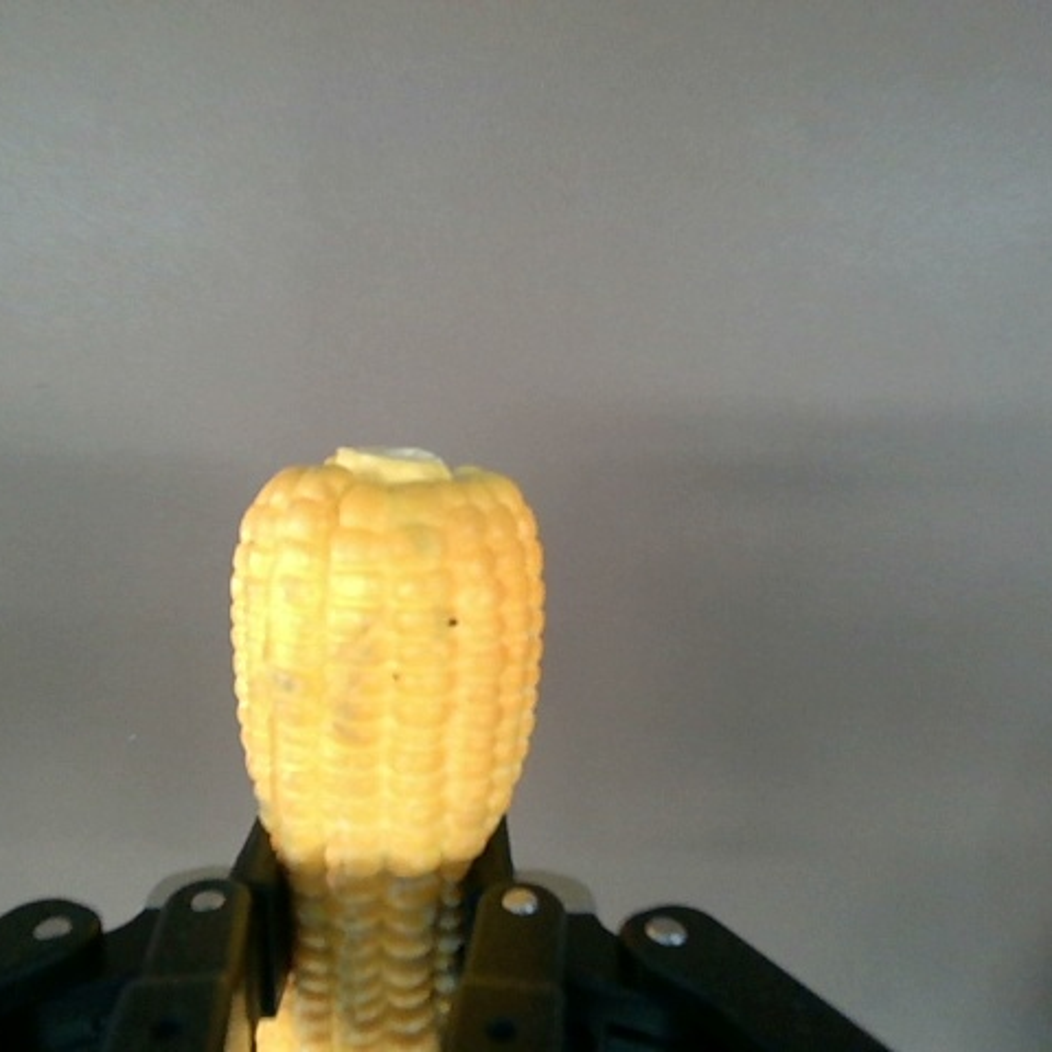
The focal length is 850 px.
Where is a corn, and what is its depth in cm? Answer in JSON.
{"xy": [389, 568], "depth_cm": 11.7}
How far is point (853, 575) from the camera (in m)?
0.33
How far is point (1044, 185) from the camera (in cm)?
29.1
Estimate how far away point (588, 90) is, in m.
0.29
